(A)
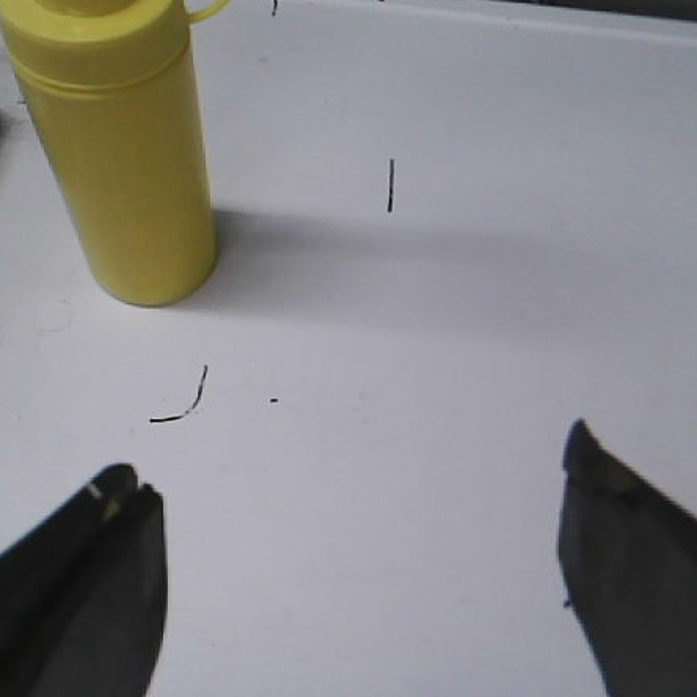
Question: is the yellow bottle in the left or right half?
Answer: left

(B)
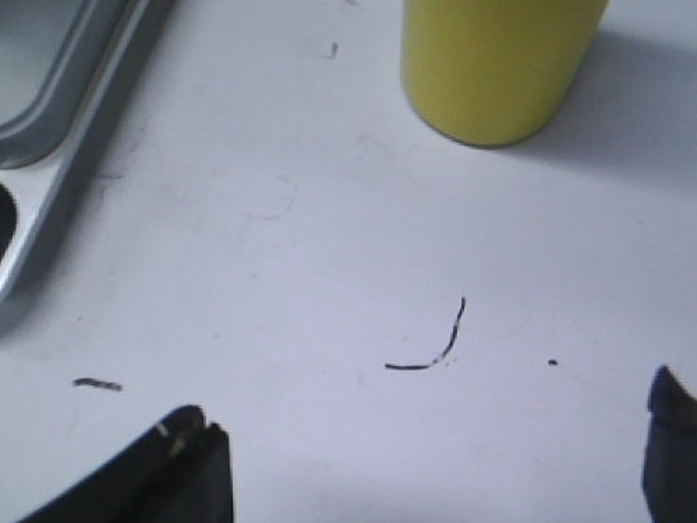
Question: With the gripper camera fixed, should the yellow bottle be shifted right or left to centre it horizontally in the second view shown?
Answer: left

